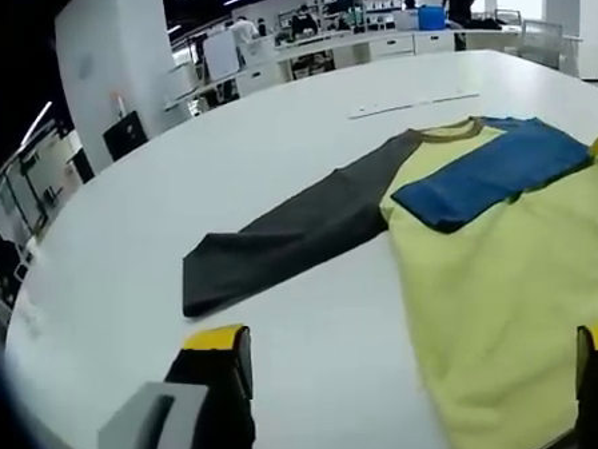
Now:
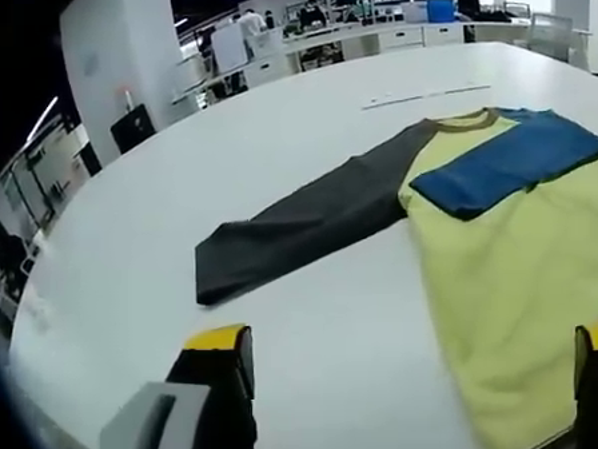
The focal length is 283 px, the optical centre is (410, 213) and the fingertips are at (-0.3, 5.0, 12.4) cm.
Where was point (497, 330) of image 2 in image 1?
[477, 345]
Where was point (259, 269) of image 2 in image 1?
[243, 283]
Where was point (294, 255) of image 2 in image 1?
[277, 269]
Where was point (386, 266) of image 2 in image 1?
[367, 280]
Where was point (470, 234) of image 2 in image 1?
[451, 247]
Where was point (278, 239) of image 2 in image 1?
[261, 253]
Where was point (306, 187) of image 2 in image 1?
[291, 199]
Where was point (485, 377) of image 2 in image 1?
[464, 393]
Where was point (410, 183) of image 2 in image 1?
[392, 195]
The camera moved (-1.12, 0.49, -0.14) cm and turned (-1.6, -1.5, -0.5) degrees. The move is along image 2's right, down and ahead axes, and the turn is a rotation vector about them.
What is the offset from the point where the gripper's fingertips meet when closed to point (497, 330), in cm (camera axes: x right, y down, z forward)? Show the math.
Match in image 1: (477, 345)
Lens distortion: too large to triangulate
Depth ≈ 18.5 cm
Right of the camera ≈ 6.3 cm
Down from the camera ≈ 8.5 cm
From the fingertips = (right, down, depth) − fingertips = (6.3, 8.5, 18.5) − (-0.3, 5.0, 12.4) = (6.6, 3.5, 6.1) cm
Would closing now pinch that exact spot? no
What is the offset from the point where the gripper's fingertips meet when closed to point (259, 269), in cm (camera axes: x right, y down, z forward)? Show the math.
Match in image 1: (243, 283)
Lens distortion: too large to triangulate
Depth ≈ 25.1 cm
Right of the camera ≈ -15.1 cm
Down from the camera ≈ 5.6 cm
From the fingertips = (right, down, depth) − fingertips = (-15.1, 5.6, 25.1) − (-0.3, 5.0, 12.4) = (-14.8, 0.6, 12.7) cm
Would closing now pinch that exact spot? no
